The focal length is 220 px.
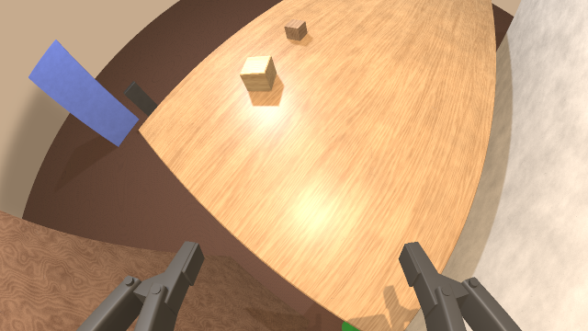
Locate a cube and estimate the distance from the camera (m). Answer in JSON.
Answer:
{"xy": [296, 29], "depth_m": 0.346}

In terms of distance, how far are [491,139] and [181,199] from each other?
164.1 centimetres

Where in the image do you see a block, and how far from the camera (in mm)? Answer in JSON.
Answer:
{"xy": [258, 74], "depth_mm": 292}

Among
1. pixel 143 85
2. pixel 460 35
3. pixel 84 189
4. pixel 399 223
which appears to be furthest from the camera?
pixel 143 85

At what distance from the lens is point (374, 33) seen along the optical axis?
35.1 cm

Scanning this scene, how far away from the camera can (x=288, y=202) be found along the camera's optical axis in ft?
0.828

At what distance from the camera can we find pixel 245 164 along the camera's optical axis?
0.926ft

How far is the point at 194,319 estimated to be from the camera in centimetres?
41.5

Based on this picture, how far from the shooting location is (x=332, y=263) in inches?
8.56

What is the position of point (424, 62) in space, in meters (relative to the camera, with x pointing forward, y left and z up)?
(0.306, -0.231, 0.183)

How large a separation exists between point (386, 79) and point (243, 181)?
0.857ft

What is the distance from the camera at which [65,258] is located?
0.746 feet

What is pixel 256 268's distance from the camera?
107.2 centimetres

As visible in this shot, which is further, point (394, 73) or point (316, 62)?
point (316, 62)

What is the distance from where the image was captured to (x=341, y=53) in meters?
0.338

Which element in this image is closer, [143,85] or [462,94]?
[462,94]

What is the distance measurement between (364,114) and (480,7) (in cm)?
67.7

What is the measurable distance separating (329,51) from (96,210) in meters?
2.294

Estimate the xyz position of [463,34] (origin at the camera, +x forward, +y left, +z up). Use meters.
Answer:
(0.328, -0.391, 0.302)
